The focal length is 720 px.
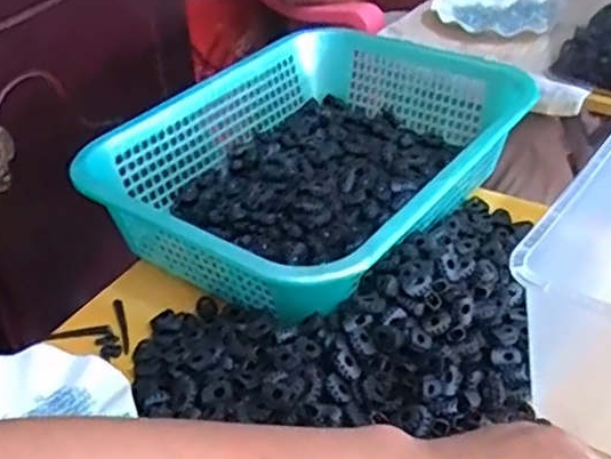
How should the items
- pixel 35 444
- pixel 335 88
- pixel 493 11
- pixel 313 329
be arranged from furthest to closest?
pixel 493 11 > pixel 335 88 > pixel 313 329 > pixel 35 444

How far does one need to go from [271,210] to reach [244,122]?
6.76 inches

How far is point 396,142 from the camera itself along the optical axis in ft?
2.450

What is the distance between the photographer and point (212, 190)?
2.338ft

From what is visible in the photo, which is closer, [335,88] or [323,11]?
[335,88]

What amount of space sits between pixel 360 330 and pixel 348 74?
0.409 metres

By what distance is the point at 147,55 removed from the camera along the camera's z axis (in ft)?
2.996

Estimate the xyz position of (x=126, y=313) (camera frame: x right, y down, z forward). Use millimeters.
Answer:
(-151, 71, 606)

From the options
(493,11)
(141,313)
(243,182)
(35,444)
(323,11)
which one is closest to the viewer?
(35,444)

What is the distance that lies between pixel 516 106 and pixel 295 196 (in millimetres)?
222

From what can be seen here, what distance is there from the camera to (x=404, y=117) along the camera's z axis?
816mm

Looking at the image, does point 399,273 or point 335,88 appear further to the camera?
point 335,88

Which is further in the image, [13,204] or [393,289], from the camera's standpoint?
[13,204]

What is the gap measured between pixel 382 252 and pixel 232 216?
0.180 metres

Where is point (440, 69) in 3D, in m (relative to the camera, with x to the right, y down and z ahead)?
(0.149, -0.177, 0.791)

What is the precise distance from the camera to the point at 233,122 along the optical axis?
0.762 m

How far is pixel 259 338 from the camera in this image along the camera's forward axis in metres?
0.515

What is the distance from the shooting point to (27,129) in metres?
0.790

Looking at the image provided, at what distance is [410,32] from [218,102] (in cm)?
42.0

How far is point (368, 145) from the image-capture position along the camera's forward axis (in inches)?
28.88

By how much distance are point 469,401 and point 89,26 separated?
0.588m

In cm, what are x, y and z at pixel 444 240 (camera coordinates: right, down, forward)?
(11.5, 0.9, 59.2)

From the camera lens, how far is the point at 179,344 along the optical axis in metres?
0.563
